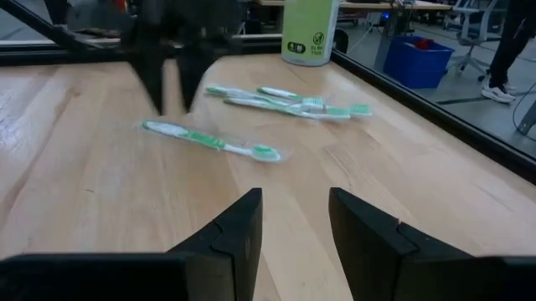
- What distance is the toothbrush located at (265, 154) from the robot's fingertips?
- 7.8 inches
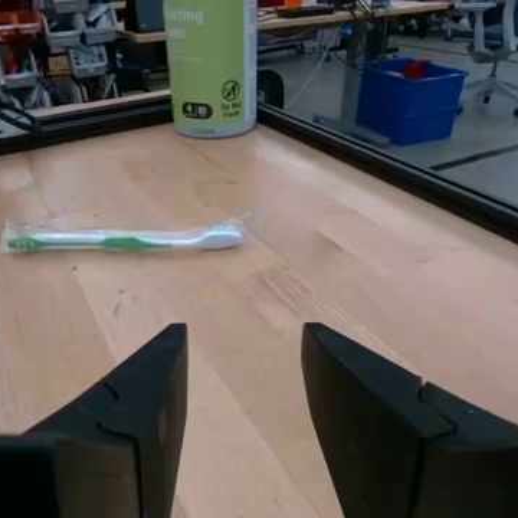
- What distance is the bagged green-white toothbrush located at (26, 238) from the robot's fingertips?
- 12.3 inches
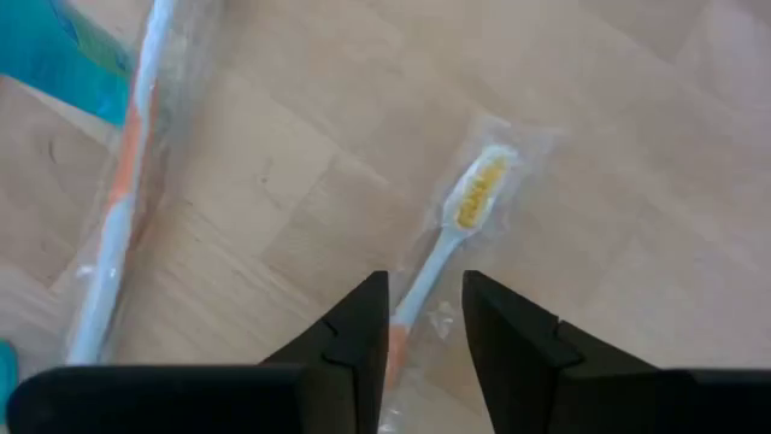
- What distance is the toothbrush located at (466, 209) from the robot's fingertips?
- 1.4 inches
